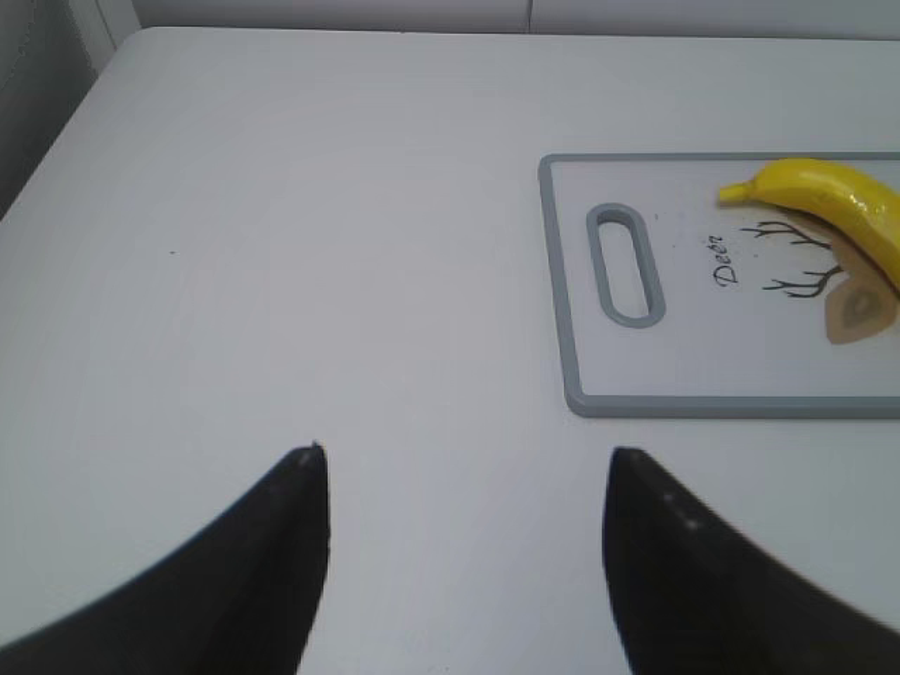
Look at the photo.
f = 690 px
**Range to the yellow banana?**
44.4 centimeters

